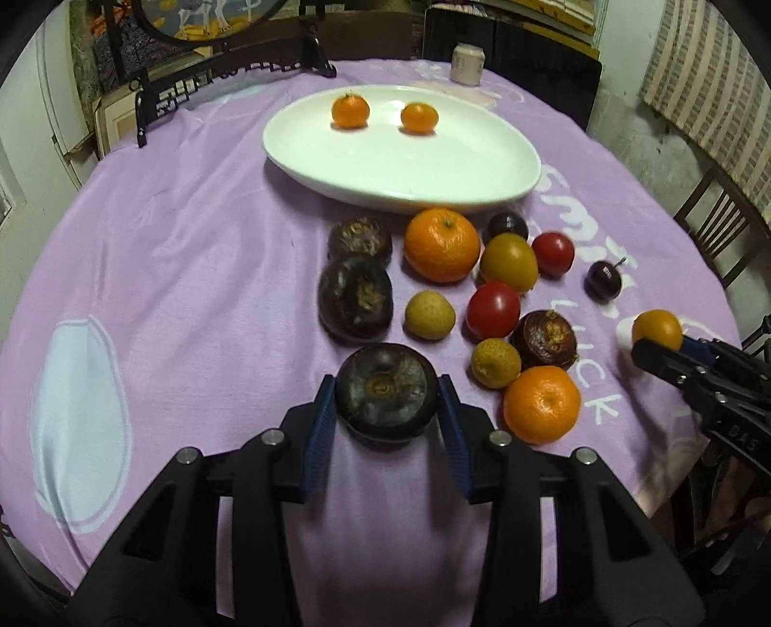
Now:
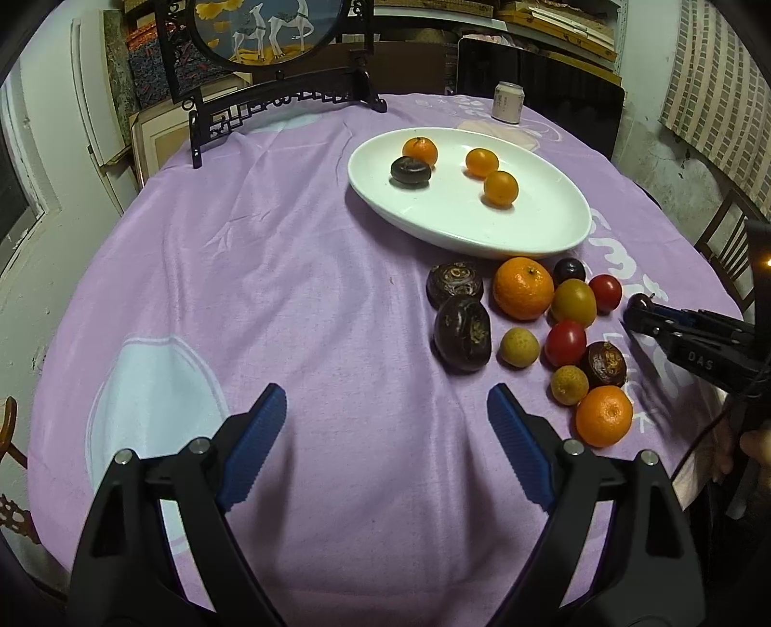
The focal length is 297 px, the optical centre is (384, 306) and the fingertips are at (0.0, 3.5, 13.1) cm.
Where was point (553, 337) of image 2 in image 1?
[476, 303]
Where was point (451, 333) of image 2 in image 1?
[330, 296]
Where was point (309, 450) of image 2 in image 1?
[185, 428]
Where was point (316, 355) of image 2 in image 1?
[202, 326]
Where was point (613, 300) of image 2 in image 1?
[564, 262]
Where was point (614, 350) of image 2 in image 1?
[560, 322]
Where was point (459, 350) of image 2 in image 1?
[339, 317]
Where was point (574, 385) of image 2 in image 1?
[498, 363]
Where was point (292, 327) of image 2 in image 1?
[185, 298]
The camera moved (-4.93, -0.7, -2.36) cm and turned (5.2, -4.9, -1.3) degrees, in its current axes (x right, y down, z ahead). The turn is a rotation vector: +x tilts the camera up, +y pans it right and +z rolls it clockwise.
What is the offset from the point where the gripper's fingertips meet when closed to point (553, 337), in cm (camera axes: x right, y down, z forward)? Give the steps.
In image 1: (476, 303)
Lens distortion: too large to triangulate
Depth by eye ≈ 16.6 cm
Right of the camera ≈ 10.8 cm
Down from the camera ≈ 2.0 cm
From the fingertips = (right, down, depth) - fingertips = (10.8, 2.0, 16.6) - (0.0, 3.5, 13.1) = (10.8, -1.5, 3.5) cm
Between the fingers? no
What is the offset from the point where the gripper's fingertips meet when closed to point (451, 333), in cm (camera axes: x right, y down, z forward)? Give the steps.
In image 1: (330, 296)
Lens distortion: small
With the camera's turn undone = (330, 296) rotated by (-5.2, 4.9, 1.3) degrees = (356, 322)
Disparity in x = 356 - 451 = -95 px
Pixels from centre = 356 - 384 = -28 px
Depth = (focal length × move right - pixels from centre × move ahead) / disparity = (297 × (-4.93) - (-28) × (-2.36)) / (-95) = (-1464.21 - 66.08) / (-95) = -1530.29 / (-95) = 16.1 cm
Right of the camera = (x - centre x) × depth / focal length = (451 - 384) × 16.1 / 297 = 3.6 cm
Down from the camera = (y - centre y) × depth / focal length = (333 - 306) × 16.1 / 297 = 1.5 cm
From the fingertips = (right, down, depth) - fingertips = (3.6, 1.5, 16.1) - (0.0, 3.5, 13.1) = (3.6, -2.0, 3.0) cm
Between the fingers? no
